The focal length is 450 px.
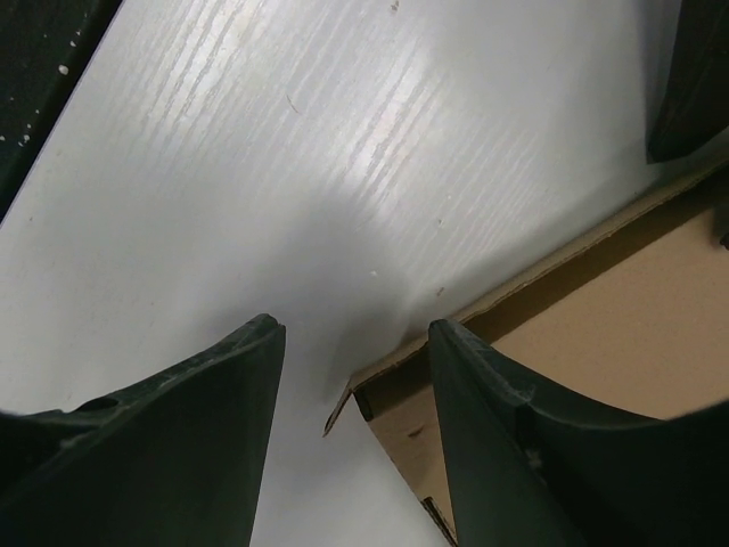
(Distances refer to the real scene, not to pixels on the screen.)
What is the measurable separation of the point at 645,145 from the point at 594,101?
0.030 m

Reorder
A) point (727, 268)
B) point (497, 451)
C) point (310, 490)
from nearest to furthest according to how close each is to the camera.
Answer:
1. point (497, 451)
2. point (727, 268)
3. point (310, 490)

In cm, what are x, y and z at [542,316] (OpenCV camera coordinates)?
(6.2, 1.6, 15.3)

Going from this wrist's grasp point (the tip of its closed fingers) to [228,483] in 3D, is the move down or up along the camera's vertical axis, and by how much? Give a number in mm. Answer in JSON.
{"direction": "down", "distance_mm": 25}

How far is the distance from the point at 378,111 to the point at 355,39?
0.96 inches

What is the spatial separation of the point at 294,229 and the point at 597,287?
0.109 m

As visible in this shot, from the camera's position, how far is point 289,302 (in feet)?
0.553

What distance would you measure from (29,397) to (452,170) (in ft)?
0.574

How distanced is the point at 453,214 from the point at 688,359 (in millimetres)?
105

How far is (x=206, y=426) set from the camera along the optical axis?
0.078m

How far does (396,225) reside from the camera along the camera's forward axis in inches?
6.65

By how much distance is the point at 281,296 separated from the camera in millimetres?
167

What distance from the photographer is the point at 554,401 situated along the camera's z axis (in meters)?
0.078

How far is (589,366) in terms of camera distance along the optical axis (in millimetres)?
162

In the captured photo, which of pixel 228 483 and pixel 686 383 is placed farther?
pixel 686 383

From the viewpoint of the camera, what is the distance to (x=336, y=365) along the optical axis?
17.8 cm

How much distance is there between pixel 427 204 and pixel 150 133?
0.099 m

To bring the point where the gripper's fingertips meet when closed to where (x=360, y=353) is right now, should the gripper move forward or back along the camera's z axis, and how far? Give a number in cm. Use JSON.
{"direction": "forward", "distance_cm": 2.9}

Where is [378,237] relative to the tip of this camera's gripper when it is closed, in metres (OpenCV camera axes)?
(0.009, -0.031, 0.019)

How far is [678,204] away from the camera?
0.166 meters

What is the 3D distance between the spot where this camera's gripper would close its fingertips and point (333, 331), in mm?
27

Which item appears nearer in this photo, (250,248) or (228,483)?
(228,483)

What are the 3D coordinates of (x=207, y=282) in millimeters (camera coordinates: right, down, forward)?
(-55, 4, 161)

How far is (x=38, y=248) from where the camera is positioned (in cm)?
14.8

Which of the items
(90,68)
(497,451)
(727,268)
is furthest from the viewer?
(727,268)

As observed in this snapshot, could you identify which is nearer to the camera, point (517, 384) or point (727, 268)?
point (517, 384)

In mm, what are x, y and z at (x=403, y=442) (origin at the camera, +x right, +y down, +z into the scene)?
(15, 60, 155)
